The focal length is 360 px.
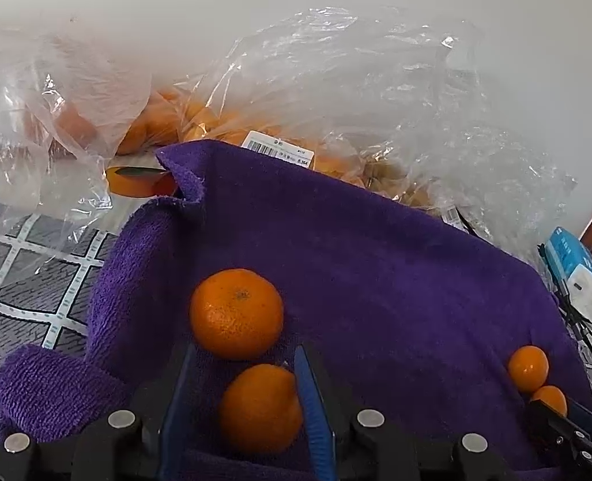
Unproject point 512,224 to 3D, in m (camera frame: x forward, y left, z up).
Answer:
(0.383, -0.271, 0.023)

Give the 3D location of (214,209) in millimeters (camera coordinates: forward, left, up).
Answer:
(216, 50, 20)

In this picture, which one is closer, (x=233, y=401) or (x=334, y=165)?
(x=233, y=401)

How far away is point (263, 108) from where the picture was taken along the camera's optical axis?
11.69 inches

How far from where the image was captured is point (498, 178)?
353mm

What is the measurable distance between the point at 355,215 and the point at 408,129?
0.149 meters

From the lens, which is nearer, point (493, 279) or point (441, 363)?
point (441, 363)

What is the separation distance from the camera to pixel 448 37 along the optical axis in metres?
0.229

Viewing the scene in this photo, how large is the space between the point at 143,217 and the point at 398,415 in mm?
156

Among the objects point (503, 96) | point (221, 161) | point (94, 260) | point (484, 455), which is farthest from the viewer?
point (503, 96)

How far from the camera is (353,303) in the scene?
8.28 inches

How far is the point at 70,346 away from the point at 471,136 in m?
0.393

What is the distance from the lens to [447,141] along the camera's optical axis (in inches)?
13.51

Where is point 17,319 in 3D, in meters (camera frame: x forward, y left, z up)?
(0.120, 0.123, -0.034)

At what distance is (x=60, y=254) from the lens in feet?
0.502

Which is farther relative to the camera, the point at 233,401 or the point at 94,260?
the point at 94,260

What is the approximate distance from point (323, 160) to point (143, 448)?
263 millimetres

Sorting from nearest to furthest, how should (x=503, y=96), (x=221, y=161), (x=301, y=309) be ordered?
(x=301, y=309)
(x=221, y=161)
(x=503, y=96)

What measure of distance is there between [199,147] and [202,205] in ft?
0.238

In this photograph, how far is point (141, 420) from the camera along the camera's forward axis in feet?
0.215

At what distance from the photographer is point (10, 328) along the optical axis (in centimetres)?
11.5

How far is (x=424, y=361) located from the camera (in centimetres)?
19.3

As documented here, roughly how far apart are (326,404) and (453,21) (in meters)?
0.299
